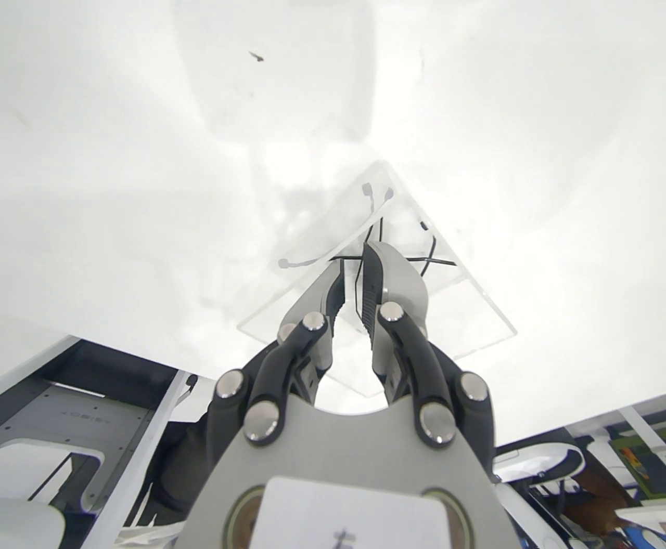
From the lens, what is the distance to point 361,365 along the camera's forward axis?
20.2cm

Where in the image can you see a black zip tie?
(438, 261)

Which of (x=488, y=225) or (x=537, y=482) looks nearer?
(x=488, y=225)

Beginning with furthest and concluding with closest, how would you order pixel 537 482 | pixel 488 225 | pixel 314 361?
pixel 537 482 → pixel 488 225 → pixel 314 361

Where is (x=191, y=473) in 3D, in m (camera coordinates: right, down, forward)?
(-0.494, 0.664, 0.708)

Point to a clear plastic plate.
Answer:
(469, 316)

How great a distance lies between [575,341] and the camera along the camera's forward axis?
0.18m

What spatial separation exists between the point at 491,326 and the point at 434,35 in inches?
6.94

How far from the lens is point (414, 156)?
10.5cm

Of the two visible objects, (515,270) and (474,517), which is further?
(515,270)

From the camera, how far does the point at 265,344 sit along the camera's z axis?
0.18m

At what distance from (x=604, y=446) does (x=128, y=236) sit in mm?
3301

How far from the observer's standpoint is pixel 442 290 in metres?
0.15

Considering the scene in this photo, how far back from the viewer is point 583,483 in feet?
5.56

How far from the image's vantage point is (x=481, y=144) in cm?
10.2

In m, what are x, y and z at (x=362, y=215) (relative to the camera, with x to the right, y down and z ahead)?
(0.005, -0.022, 0.121)

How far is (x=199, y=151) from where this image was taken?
102 mm

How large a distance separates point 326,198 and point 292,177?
1.9cm

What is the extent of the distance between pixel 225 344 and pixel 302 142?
0.540ft
